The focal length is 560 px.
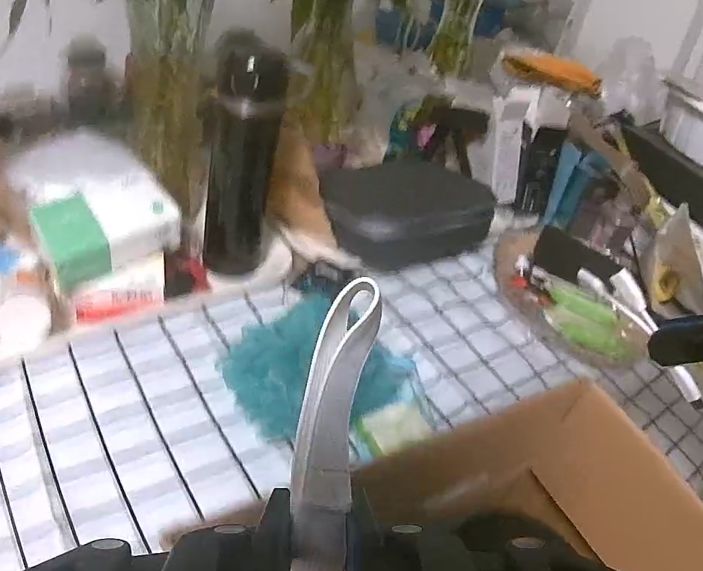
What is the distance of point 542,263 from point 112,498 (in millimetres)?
569

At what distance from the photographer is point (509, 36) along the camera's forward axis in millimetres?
1048

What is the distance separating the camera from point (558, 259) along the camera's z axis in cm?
68.4

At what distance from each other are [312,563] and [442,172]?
2.122ft

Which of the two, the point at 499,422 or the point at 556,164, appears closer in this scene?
the point at 499,422

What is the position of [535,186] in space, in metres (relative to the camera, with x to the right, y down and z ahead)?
(0.275, -0.156, 0.797)

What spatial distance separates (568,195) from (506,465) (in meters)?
0.553

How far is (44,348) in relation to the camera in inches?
17.74

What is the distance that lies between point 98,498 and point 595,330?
0.542 m

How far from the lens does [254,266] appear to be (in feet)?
1.945

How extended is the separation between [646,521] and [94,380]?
43.9 cm

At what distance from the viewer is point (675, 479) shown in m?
0.263

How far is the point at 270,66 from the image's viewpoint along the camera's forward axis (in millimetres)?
463

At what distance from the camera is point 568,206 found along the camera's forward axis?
76.9cm

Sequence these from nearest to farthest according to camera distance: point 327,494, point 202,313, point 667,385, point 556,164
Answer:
point 327,494
point 202,313
point 667,385
point 556,164

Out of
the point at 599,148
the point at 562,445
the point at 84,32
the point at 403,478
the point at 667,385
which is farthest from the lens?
the point at 84,32

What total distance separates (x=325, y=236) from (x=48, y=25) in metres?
0.718

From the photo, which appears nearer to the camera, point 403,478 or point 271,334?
point 403,478

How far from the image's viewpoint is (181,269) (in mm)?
548

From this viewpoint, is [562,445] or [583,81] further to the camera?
[583,81]

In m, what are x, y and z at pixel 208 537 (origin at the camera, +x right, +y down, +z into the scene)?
(-0.025, 0.044, 0.088)

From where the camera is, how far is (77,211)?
18.92 inches

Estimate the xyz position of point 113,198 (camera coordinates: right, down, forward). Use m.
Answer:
(-0.229, -0.091, 0.502)
